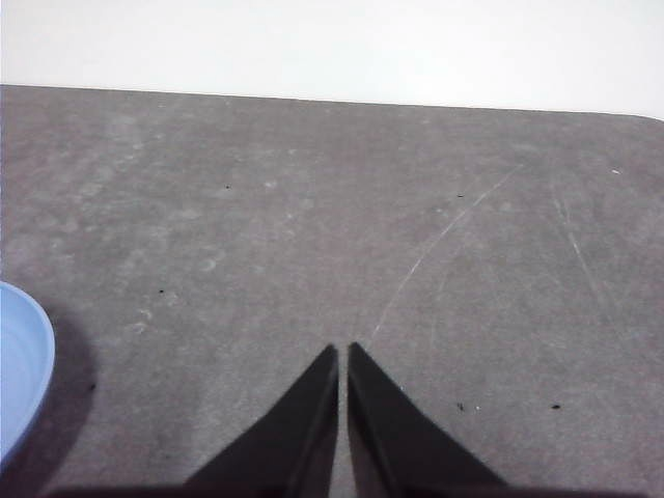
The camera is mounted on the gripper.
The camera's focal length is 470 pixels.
Prompt: In this picture, the blue plate at (26, 331) is left of the gripper or right? Tell me briefly.
Response: The blue plate at (26, 331)? left.

Prompt: Does the light scratch at (478, 201) lie closer than 6 in to the tips of the claw? True or false?
Response: false

Prompt: Robot self-check: advance 3 in in gripper direction; still short of the blue plate at (26, 331)? True or false?
Response: true

